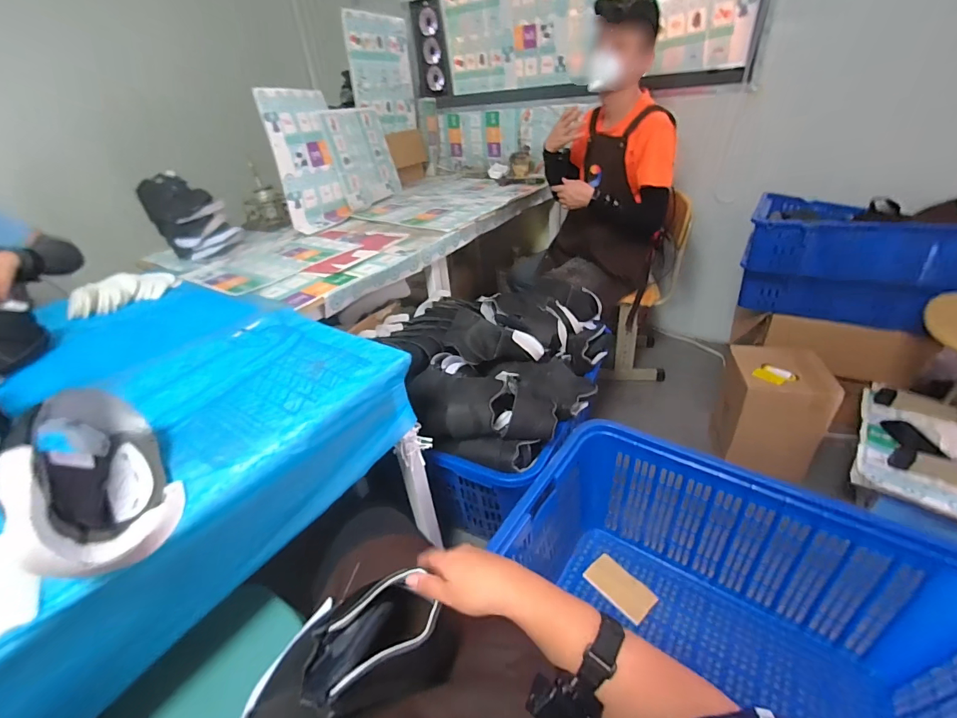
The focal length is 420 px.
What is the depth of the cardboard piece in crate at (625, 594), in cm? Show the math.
Edges: (592, 562), (649, 613)
Real span: about 20.7 cm
Apparent span = sqrt((649 - 592)^2 + (613 - 562)^2) = 76 px
Distance = focal length * real span / apparent span = 420 * 20.7 / 76 = 114.4 cm
